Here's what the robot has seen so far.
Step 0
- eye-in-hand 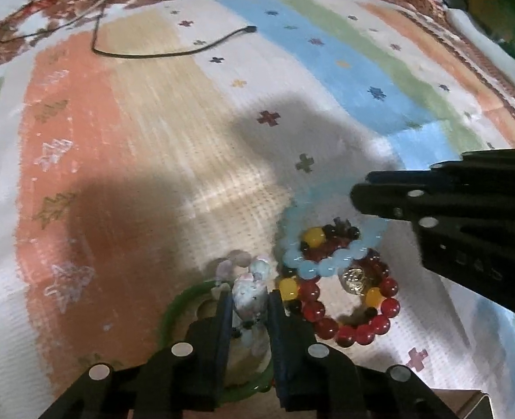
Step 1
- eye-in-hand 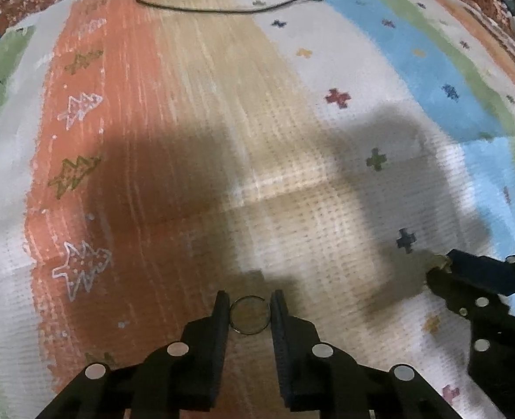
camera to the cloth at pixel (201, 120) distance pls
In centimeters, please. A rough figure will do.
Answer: Approx. 17 cm
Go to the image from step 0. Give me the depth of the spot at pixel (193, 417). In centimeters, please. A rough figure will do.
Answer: Approx. 12 cm
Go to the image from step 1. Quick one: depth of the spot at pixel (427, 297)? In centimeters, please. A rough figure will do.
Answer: Approx. 14 cm
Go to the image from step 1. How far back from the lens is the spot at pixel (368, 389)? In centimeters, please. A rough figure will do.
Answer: Approx. 6 cm
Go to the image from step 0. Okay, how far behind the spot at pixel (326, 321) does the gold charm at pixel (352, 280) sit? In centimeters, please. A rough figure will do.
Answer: Approx. 2 cm
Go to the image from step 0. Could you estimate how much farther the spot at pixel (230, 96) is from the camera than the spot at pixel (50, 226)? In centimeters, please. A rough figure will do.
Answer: Approx. 8 cm
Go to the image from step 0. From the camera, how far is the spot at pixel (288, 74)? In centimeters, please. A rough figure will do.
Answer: Approx. 27 cm
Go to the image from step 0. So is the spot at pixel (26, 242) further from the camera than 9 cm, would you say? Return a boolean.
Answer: True
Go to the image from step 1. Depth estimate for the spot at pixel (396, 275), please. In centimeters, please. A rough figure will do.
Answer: Approx. 14 cm
